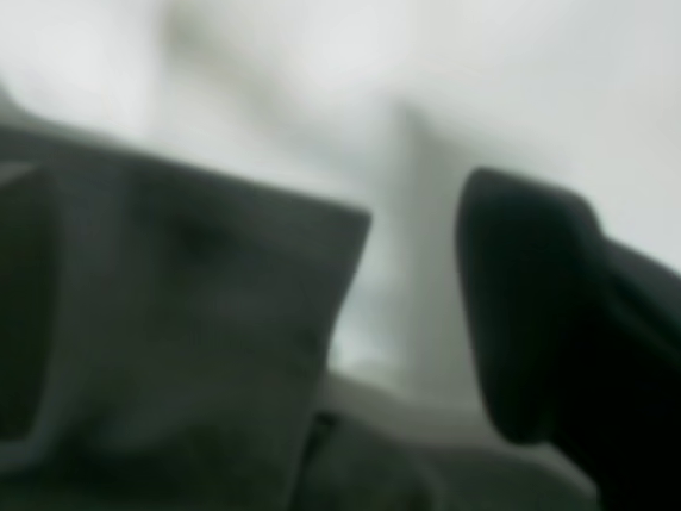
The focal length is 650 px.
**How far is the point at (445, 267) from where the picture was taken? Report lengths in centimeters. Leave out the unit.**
14.7

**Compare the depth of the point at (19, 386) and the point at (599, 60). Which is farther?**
point at (599, 60)

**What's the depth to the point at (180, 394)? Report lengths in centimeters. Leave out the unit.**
12.3

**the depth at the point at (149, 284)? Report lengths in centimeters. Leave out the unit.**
12.5

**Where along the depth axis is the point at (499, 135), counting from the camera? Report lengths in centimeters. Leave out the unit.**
14.5

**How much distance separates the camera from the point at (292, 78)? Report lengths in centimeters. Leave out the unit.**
15.1

